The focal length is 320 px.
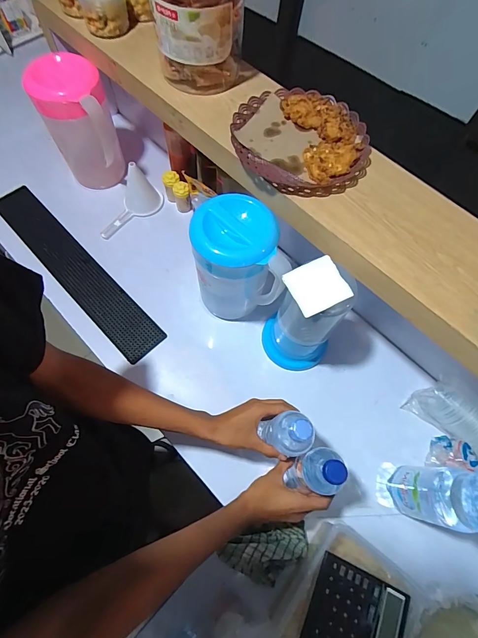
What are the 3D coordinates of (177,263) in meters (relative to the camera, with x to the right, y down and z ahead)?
(-0.155, -0.139, 0.813)

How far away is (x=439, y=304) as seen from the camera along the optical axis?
1.539 feet

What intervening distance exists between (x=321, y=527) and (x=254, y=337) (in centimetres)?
38.9

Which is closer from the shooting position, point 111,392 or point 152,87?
point 111,392

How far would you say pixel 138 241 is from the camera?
0.834m

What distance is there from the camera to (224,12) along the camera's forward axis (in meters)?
0.497

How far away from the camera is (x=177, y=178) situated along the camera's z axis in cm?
82.0

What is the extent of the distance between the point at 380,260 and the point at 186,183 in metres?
0.528

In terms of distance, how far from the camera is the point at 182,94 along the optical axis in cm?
61.6

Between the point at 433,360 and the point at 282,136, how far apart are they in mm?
548

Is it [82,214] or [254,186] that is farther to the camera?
[82,214]

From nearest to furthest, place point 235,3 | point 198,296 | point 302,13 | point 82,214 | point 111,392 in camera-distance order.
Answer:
point 111,392, point 235,3, point 198,296, point 82,214, point 302,13

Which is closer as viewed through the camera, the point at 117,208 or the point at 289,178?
the point at 289,178

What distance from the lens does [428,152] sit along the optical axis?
65.44 inches

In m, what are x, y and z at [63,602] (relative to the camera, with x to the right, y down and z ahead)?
(-0.190, 0.306, 0.350)

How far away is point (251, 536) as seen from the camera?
0.565 meters

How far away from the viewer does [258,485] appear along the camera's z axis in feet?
1.701

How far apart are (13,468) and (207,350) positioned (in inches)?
17.32

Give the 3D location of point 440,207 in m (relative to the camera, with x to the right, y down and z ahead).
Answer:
(0.340, -0.188, 0.547)

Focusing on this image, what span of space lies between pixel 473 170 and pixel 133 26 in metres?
1.479

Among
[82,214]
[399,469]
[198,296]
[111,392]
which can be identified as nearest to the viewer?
[111,392]

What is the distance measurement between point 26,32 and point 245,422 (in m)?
1.400

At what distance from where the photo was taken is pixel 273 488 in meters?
0.507
